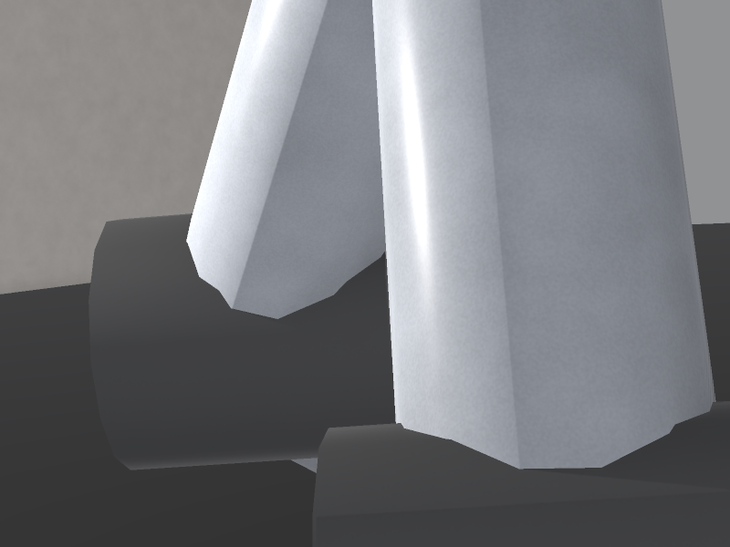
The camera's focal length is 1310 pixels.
What's the range from the camera to the spot at (371,77)?

40.3 cm

Say how far the spot at (287,473) is from the spot at (371,77).

78.6 cm

Which sits in front relative to the camera, the spot at (122,233) or the spot at (84,63)?

the spot at (122,233)

camera to the spot at (323,266) distance pls

43.9 cm

